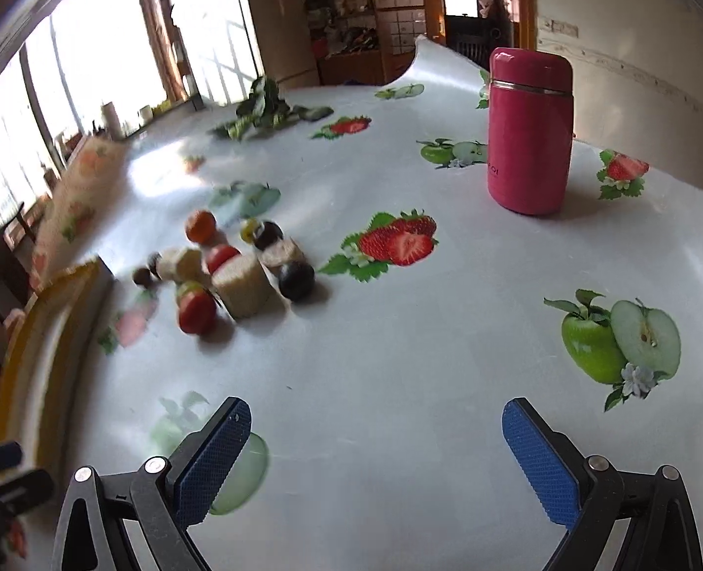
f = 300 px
For this photo, is pixel (192, 93) or pixel (572, 281) closer to the camera?
Answer:
Pixel (572, 281)
For this photo, is pixel (245, 240) or pixel (538, 392) closer to the camera?
Answer:
Pixel (538, 392)
For this photo, is pixel (270, 336) or pixel (244, 93) closer to the camera?
Answer:
Pixel (270, 336)
Distance of pixel (453, 384) from the lens?
Answer:
13.6 cm
how far between pixel (538, 392) and pixel (572, 281)
Answer:
8.5 cm
Determine the distance from pixel (244, 93) to pixel (270, 336).
Answer:
169.0 cm
